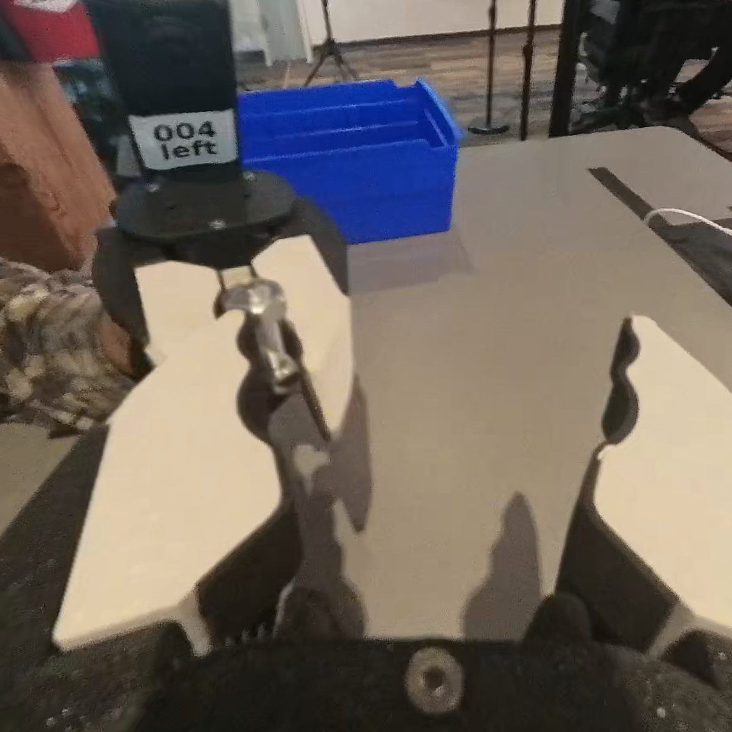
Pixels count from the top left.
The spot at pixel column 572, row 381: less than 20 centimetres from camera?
No.
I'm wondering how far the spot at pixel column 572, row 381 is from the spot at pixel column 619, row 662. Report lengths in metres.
It comes to 0.315 metres.
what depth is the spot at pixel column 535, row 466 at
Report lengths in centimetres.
It's about 29.5 centimetres away.
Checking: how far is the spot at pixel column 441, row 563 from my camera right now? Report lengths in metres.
0.264 metres, roughly.
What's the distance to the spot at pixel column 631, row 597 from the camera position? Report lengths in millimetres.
62 millimetres or so.
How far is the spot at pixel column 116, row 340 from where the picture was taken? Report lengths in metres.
Roughly 0.264 metres from the viewpoint.
